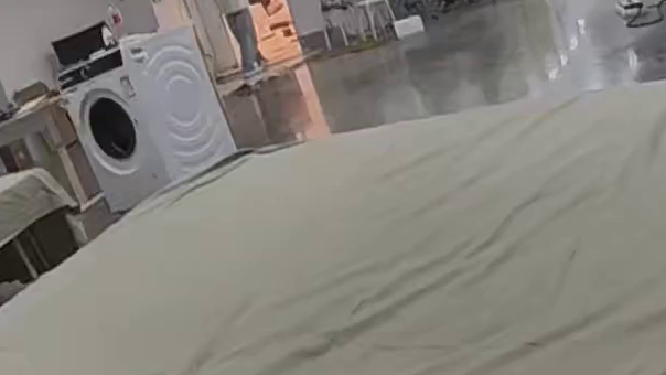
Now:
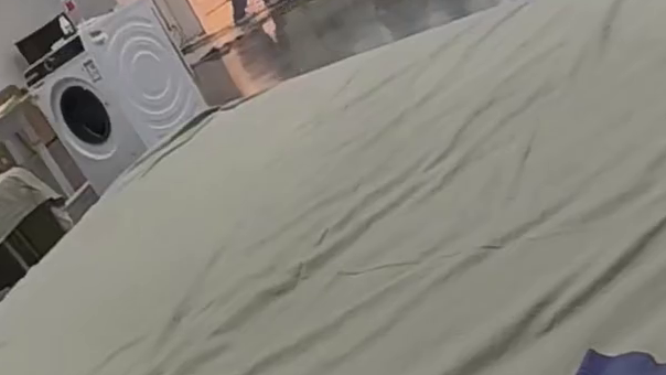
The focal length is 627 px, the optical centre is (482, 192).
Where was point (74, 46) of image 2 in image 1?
[113, 59]
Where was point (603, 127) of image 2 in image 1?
[650, 239]
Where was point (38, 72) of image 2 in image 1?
[72, 77]
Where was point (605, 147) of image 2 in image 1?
[652, 260]
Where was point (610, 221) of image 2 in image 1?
[654, 335]
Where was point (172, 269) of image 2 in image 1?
[197, 309]
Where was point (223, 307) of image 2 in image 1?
[251, 359]
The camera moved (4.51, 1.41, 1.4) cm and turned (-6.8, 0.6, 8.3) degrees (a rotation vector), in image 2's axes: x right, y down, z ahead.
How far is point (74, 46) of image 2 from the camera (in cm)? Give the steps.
In image 1: (113, 59)
Lens distortion: too large to triangulate
Estimated depth ≈ 255.8 cm
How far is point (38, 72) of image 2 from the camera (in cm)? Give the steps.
In image 1: (72, 77)
Lens distortion: too large to triangulate
Estimated depth ≈ 267.7 cm
